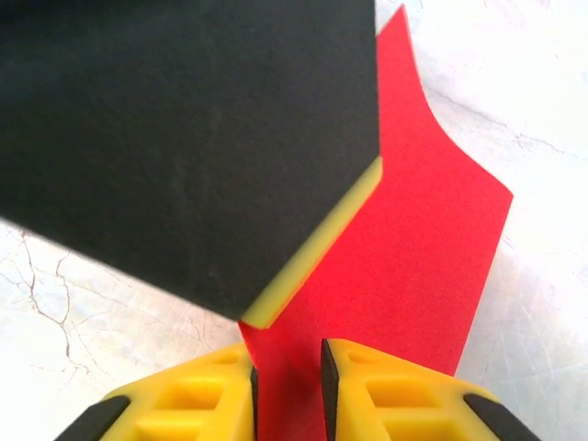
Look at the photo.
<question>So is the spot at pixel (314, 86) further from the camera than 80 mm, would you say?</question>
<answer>No.</answer>
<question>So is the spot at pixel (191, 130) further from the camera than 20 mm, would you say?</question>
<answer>Yes.</answer>
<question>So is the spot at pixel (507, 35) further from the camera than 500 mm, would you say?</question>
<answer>No.</answer>
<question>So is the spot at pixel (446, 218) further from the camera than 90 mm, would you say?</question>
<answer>Yes.</answer>
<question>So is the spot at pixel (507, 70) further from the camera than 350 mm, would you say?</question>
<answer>No.</answer>
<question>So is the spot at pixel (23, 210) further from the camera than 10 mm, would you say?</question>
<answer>Yes.</answer>
